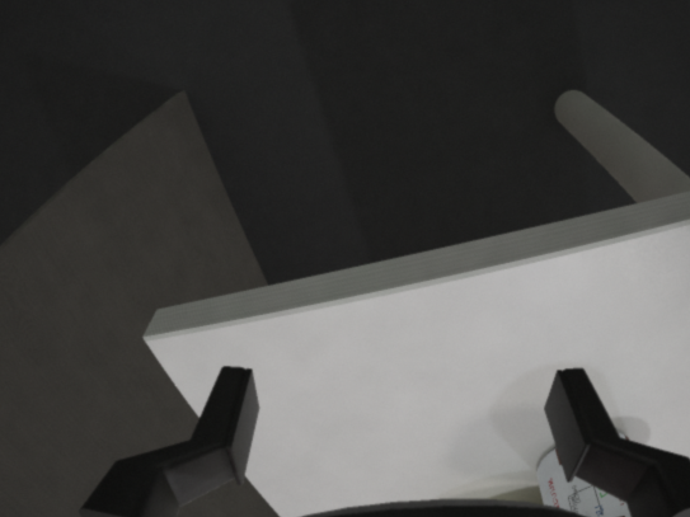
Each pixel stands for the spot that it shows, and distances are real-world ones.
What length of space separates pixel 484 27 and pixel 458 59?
92mm

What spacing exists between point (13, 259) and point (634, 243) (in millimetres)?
626

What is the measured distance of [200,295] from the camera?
38.61 inches

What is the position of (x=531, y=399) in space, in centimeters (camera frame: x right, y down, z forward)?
(11.4, 8.7, 28.5)

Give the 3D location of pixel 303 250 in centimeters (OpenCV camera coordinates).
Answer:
(-10.8, -2.0, 129.6)

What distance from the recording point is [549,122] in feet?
3.488

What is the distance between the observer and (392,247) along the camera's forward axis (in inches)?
50.17

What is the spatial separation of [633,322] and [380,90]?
2.971 feet

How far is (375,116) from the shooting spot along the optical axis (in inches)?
42.82

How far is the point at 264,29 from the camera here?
0.991 metres

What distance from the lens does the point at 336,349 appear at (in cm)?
26.8

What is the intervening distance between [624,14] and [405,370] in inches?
41.32

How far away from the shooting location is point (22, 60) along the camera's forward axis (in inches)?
40.57

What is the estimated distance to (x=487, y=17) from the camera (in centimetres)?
94.5

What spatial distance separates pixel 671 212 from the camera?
22.2 centimetres

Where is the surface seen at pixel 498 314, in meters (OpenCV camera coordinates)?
(0.079, 0.029, 0.249)
